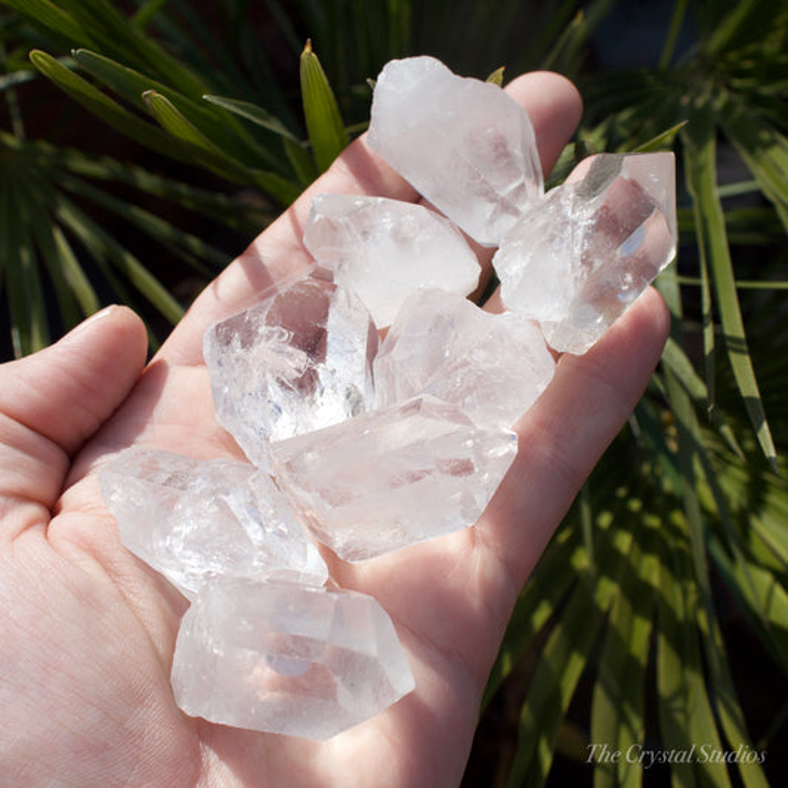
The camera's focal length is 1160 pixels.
Looking through the camera, the milky white crystal at (395, 476) is about 209 mm away.
Relative to the camera, pixel (210, 549) sits at a depth of 213 mm.
Pixel (263, 541) lies at roughly 216 mm from the camera.
Along the camera's viewing axis, pixel (429, 410) is 210 mm out.
The picture puts pixel (574, 191) at a depth of 231 mm.
The distance separating pixel (429, 410) and the milky white crystal at (395, 476) is roughly 14 mm.
